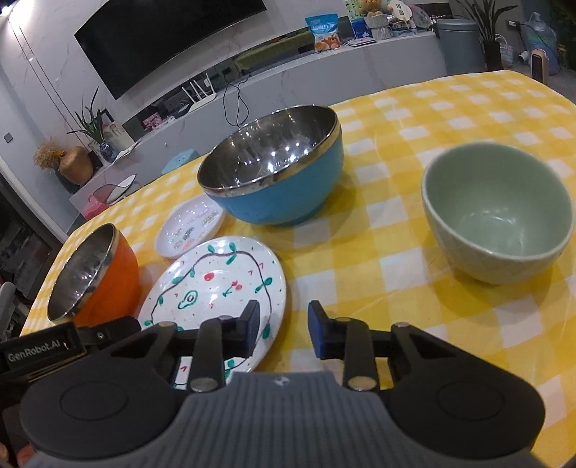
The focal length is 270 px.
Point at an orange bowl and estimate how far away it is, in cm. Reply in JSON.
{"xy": [97, 286], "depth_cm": 18.2}
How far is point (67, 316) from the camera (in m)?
0.169
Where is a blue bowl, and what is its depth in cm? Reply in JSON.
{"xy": [302, 160], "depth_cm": 16.0}
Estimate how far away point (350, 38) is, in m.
1.214
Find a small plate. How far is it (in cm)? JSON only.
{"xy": [197, 220], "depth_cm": 29.4}
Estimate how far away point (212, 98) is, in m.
1.371
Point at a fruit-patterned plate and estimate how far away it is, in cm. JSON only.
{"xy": [215, 278], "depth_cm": 21.4}
